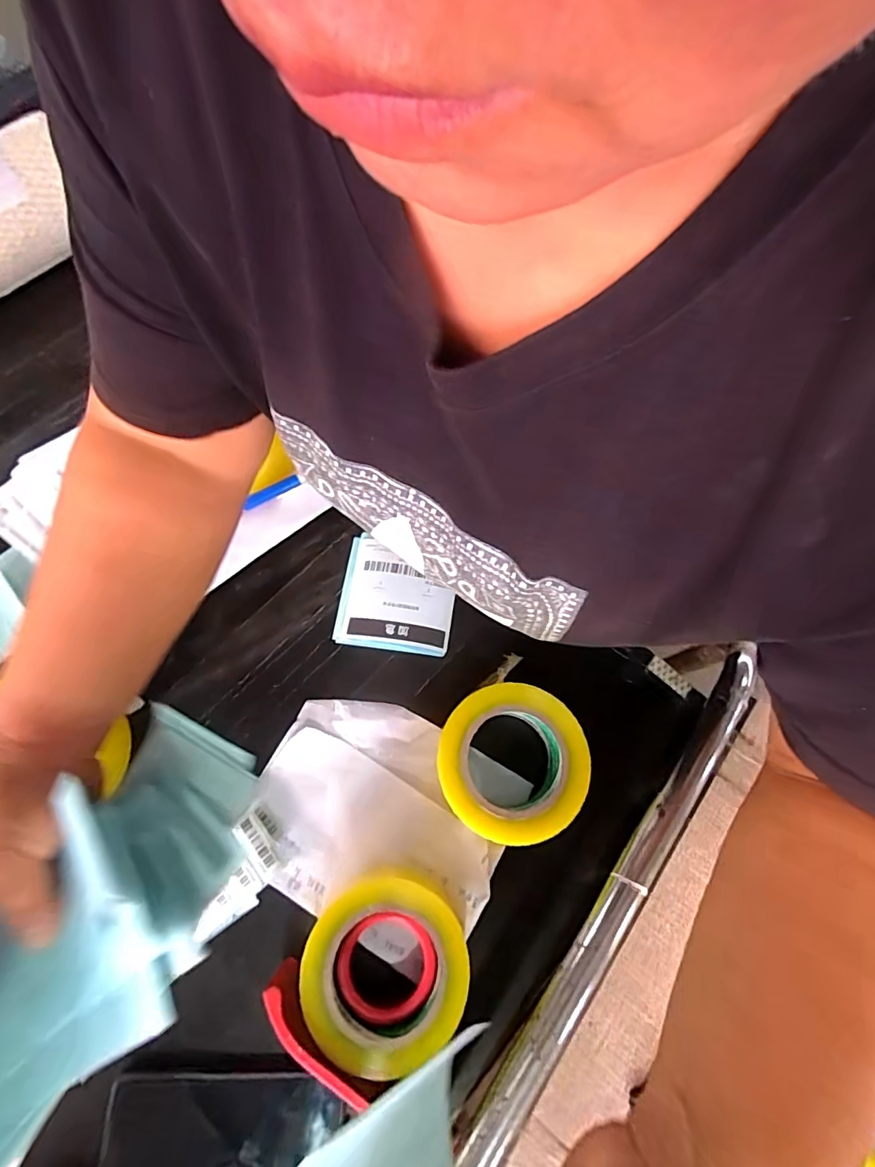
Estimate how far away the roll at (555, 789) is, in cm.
42.3
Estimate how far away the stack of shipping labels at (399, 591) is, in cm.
47.6
